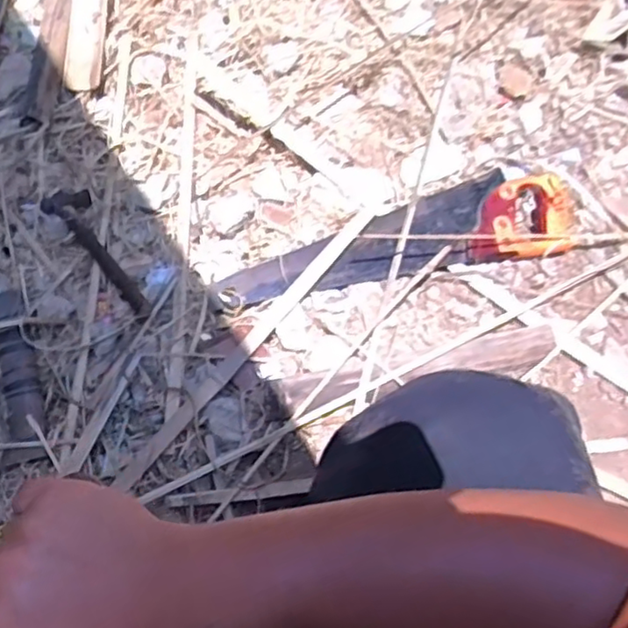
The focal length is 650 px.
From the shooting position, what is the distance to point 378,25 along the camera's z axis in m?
1.085

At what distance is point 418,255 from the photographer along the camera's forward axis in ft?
2.984

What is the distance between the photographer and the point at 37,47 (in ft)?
3.280

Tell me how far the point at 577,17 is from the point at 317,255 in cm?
57.0

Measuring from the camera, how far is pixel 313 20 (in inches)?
42.36

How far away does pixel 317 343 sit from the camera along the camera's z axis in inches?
33.66

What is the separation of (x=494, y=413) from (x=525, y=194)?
626 mm

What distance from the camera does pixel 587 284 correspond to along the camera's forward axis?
0.991 metres

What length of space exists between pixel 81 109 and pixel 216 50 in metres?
0.226

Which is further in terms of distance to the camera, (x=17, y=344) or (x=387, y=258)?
(x=387, y=258)

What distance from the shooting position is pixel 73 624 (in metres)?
0.284

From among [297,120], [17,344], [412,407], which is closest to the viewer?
[412,407]

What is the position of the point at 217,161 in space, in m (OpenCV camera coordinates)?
(-0.144, -0.213, 0.956)

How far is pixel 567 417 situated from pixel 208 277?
0.536m

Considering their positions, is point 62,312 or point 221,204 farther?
point 221,204

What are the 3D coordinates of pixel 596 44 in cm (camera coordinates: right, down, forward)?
(39.6, -38.1, 110.4)

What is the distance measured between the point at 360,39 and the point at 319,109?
0.439ft

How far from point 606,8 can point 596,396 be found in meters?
0.590

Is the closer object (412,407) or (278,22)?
(412,407)

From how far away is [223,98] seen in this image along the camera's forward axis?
1.004 m

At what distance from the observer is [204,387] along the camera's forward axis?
0.795 m

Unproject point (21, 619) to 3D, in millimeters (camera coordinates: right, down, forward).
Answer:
(-140, 148, 278)

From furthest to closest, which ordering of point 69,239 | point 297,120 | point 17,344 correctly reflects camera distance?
point 297,120
point 69,239
point 17,344
